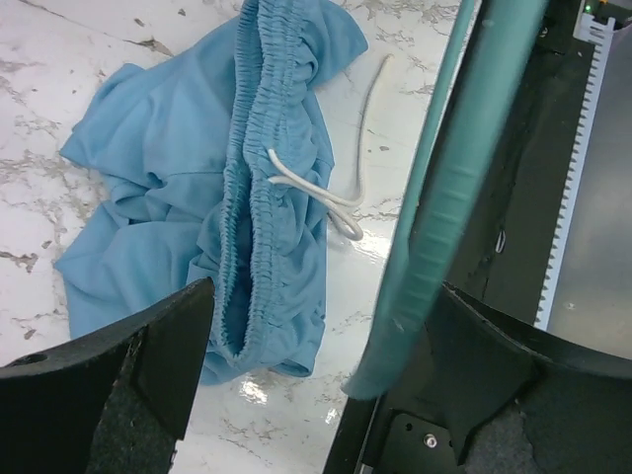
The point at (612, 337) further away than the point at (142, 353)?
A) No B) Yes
B
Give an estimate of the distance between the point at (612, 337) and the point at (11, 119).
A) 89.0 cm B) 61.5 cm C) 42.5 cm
B
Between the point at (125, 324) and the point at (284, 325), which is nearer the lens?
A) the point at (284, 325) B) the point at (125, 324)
B
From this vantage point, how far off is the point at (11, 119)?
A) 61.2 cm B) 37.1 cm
B
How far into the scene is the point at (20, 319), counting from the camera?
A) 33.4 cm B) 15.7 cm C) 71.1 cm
A
